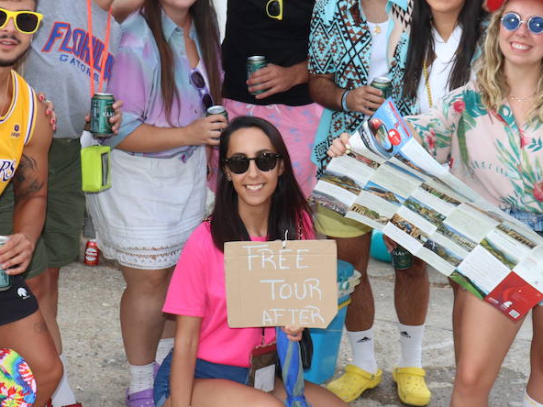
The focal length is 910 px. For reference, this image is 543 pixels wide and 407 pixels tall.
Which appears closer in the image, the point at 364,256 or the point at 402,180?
the point at 402,180

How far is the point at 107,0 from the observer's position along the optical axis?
140 inches

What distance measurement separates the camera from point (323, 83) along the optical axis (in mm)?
3836

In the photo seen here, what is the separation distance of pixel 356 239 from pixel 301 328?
818 millimetres

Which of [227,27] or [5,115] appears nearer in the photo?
[5,115]

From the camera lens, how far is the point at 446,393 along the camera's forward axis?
413 cm

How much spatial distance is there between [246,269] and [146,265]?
779 millimetres

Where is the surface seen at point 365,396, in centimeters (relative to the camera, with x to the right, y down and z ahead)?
(43, 87, 412)

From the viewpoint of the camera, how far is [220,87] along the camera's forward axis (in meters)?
3.84

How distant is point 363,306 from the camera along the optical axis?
160 inches

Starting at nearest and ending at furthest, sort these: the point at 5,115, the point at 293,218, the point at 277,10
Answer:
the point at 5,115 → the point at 293,218 → the point at 277,10

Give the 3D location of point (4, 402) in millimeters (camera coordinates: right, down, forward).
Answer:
(-780, 583, 2706)

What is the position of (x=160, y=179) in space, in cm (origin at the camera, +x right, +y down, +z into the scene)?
(-45, -10, 370)

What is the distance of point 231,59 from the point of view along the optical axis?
13.5 ft

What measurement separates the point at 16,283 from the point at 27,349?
0.71ft

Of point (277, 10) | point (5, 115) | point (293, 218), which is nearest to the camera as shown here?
point (5, 115)

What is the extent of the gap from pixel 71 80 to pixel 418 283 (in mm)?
1677

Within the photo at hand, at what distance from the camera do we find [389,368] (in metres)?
4.41

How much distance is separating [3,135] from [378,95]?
140 cm

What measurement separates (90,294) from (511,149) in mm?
2993

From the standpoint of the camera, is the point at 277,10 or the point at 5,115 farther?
the point at 277,10

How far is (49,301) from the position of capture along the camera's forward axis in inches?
146

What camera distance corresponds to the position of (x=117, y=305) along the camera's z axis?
5.13 metres
